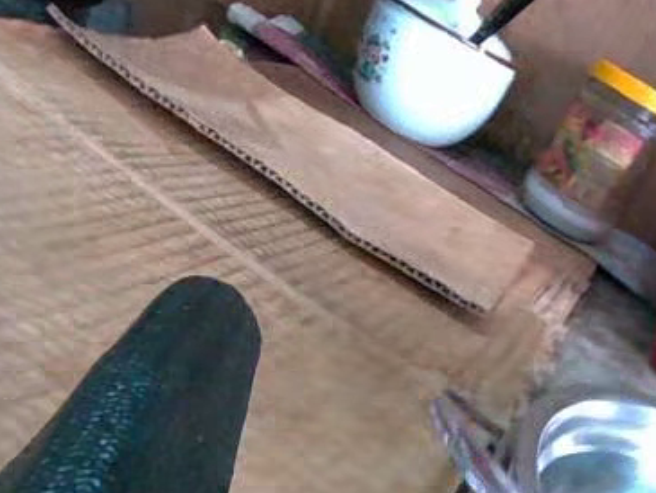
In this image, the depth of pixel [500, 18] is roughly 448 millimetres.
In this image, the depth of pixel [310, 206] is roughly 312 millimetres.
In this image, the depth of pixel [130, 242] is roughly 236 millimetres.
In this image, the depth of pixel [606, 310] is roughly 414 millimetres.
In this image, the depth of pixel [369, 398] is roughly 218 millimetres.
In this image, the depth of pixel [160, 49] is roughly 408 millimetres.
